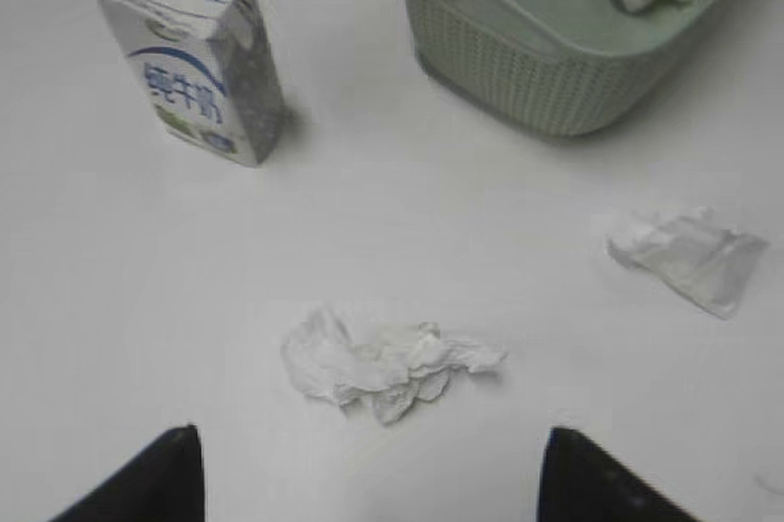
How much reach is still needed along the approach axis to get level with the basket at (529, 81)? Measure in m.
0.227m.
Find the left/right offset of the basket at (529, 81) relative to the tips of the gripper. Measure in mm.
Right: 78mm.
